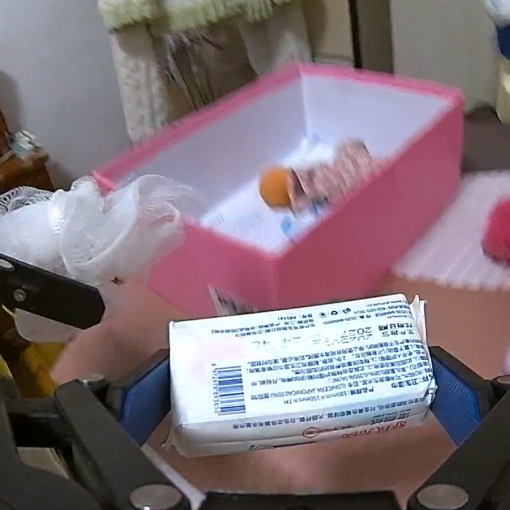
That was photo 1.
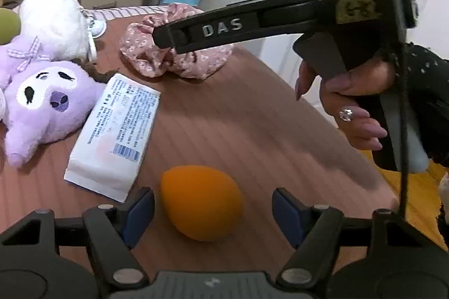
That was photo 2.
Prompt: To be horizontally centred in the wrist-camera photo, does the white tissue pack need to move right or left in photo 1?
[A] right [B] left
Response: [B]

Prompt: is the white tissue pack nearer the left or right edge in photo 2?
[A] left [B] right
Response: [A]

